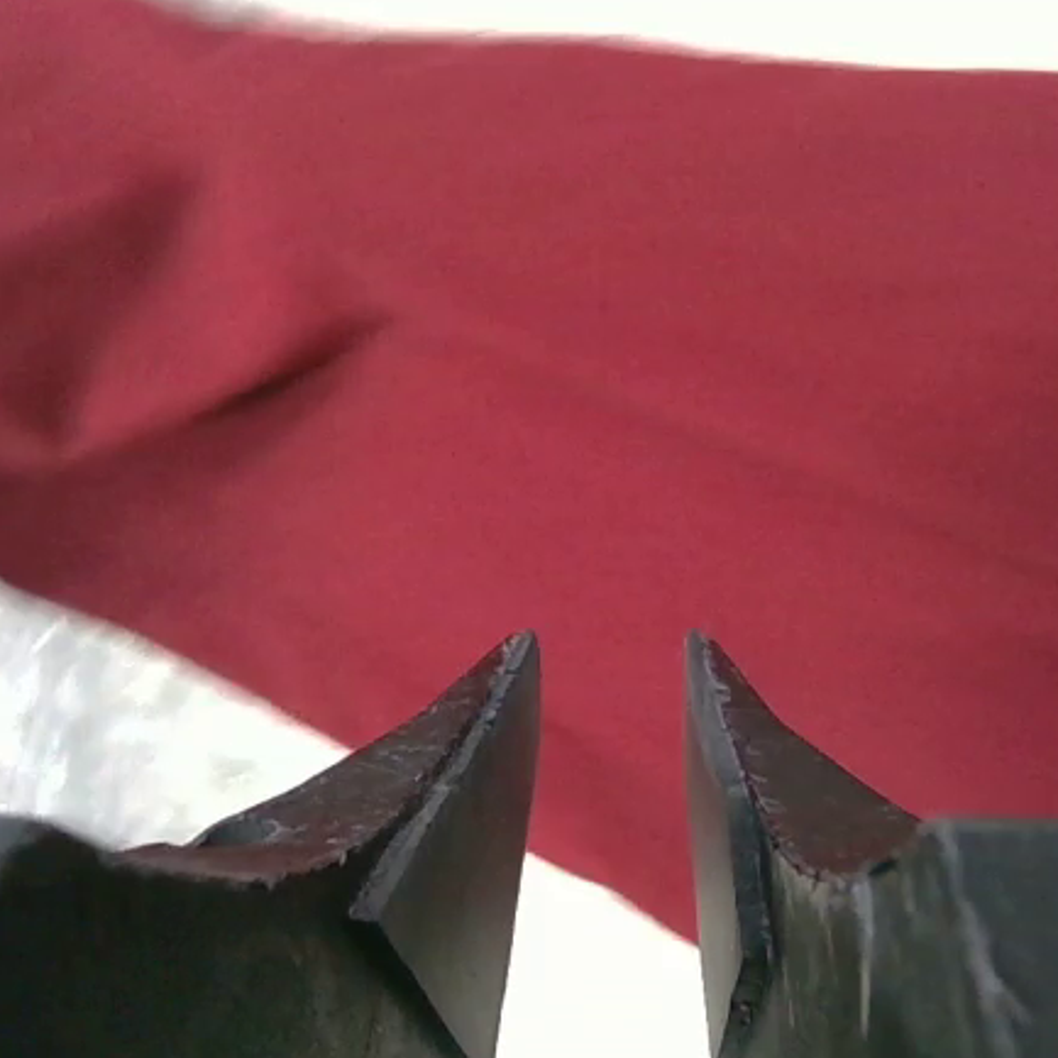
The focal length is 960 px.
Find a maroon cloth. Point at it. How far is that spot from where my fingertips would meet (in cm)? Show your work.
Where the fingertips would meet: at (608, 664), depth ≈ 14.9 cm
Maroon cloth: at (333, 365), depth ≈ 30.1 cm
Forward = object depth − fingertip depth = 30.1 − 14.9 = 15.2 cm
Right of the fingertips ≈ -9.2 cm
Down from the fingertips ≈ -7.5 cm
Straight-line distance = √(forward² + right² + down²) = √(15.2² + (-9.2)² + (-7.5)²) = 19.3 cm
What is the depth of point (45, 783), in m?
0.44
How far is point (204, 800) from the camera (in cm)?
37.4
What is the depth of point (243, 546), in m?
0.34
